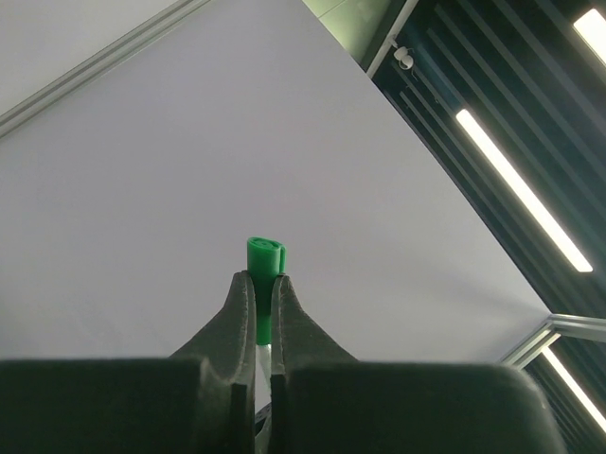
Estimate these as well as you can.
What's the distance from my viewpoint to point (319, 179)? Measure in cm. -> Approximately 88.7 cm.
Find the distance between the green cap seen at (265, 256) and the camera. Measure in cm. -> That's 13.8 cm.
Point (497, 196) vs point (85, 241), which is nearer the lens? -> Going with point (85, 241).
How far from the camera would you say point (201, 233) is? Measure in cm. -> Roughly 84.0 cm.
